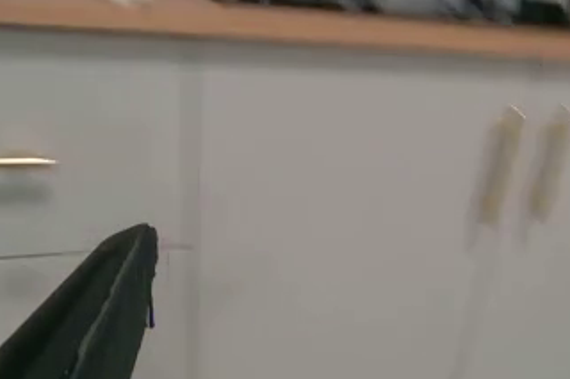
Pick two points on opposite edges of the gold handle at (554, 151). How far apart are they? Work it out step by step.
Actual size ≈ 16.7 cm
Endpoints: (536, 217), (566, 108)
Size in the image = √((566 − 536)² + (217 − 108)²) = 113 px
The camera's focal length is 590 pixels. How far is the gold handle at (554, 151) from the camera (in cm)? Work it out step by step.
Distance = focal length × actual size / size in the image = 590 × 16.7 / 113 = 87.2 cm
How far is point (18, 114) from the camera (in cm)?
55.1
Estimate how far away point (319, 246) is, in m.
0.779
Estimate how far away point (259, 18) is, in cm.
60.1
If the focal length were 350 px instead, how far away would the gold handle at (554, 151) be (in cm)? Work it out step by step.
Distance = focal length × actual size / size in the image = 350 × 16.7 / 113 = 51.7 cm
